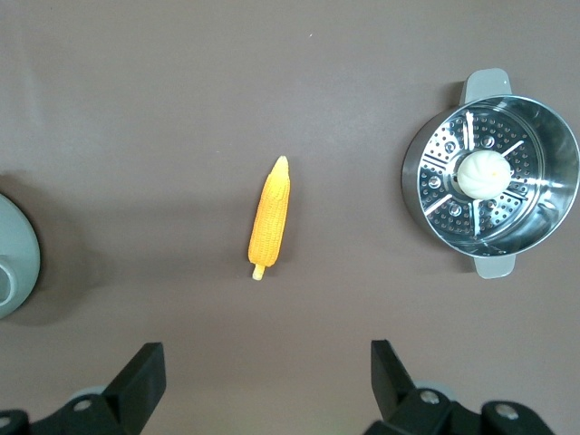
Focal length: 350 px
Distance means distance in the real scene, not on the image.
Between the point at (68, 225) and the point at (544, 140), what's the distance? -> 79.2 centimetres
Give me the range from the camera to the point at (74, 71). -> 56.0 centimetres
Range to the point at (502, 354)? -> 64.1 centimetres
Give me the depth of the point at (68, 225). -> 60.7 centimetres
depth of the point at (159, 275) -> 62.2 centimetres
For this image, is the point at (544, 140) less than 80 centimetres away from the camera? Answer yes or no. -> Yes
Distance from the point at (159, 275) to the point at (289, 400)? -> 33.8 centimetres
Taking 32 centimetres as the threshold, is the point at (205, 50) beyond it from the camera? Answer yes or no. -> Yes
